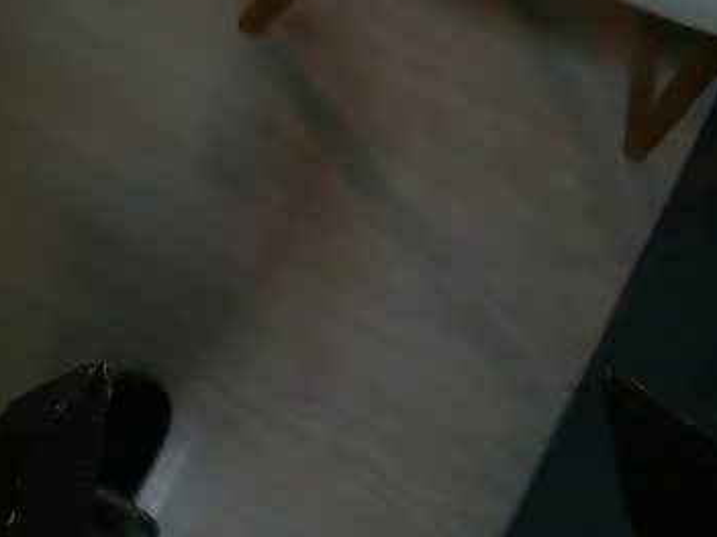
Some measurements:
(1) In this photo, does the point at (309, 519) lie less than 30 cm from the point the shot was taken from? Write 1 for yes and 0 for no.
Solution: 0
(2) The point at (207, 203) to the point at (309, 519), how far? Answer in cm. A rough figure will do. Use a full sentence.
Solution: The point at (207, 203) and the point at (309, 519) sit about 29 cm from each other.
(3) The point at (207, 203) — depth? Answer in cm. A rough figure will do. Use a full sentence.
Solution: The point at (207, 203) appears at a camera distance of 69 cm.
